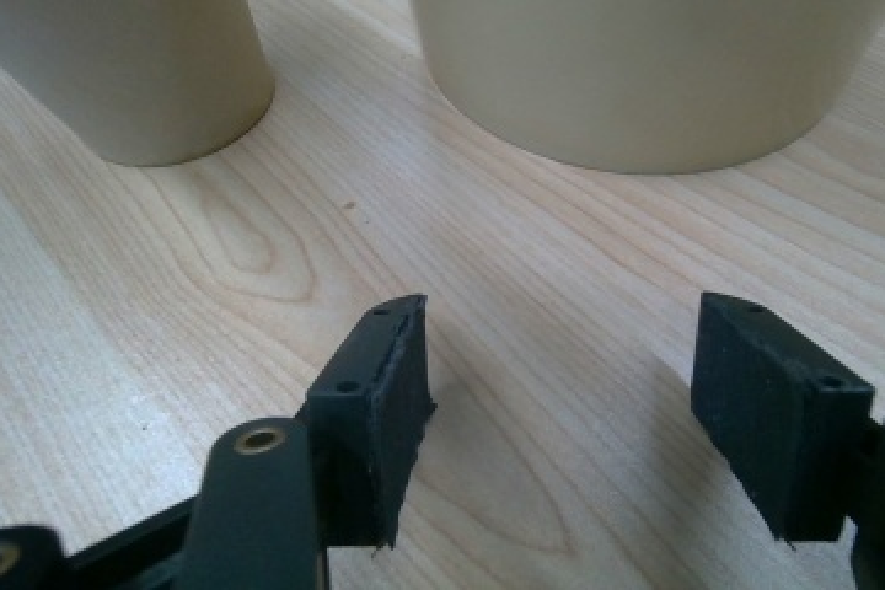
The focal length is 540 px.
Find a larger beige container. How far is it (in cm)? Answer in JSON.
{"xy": [623, 84], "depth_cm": 11.8}
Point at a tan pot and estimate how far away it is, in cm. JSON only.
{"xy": [146, 67], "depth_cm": 12.0}
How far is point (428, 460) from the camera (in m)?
0.102
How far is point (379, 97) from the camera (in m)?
0.156
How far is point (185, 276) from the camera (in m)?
0.124
